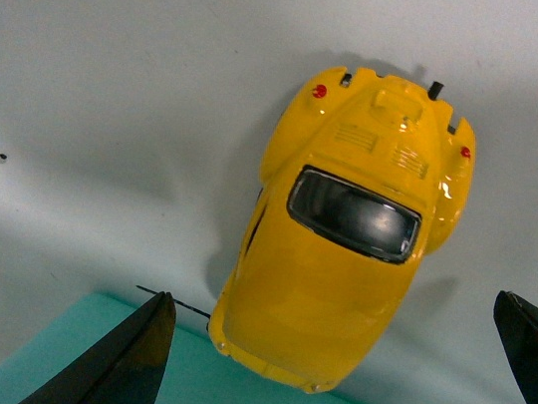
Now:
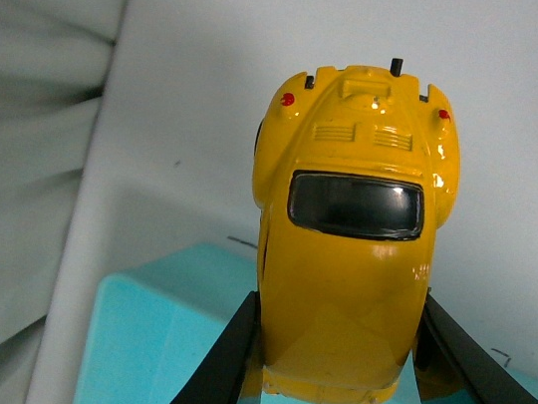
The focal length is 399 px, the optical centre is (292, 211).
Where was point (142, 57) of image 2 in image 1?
out of view
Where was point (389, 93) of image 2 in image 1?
moved
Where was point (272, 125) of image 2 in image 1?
moved
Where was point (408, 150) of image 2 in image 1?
moved
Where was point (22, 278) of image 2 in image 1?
out of view
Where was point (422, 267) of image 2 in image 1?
moved
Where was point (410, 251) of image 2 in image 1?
moved
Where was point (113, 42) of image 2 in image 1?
out of view
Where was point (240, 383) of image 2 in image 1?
on the gripper
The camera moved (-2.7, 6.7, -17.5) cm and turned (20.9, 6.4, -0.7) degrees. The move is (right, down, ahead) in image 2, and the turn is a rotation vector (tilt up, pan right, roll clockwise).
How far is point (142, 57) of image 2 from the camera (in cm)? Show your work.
Match in image 1: out of view, so can't triangulate
Depth ~ 28.8 cm
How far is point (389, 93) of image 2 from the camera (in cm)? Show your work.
Match in image 1: it moved, so can't triangulate
Depth ~ 8.2 cm
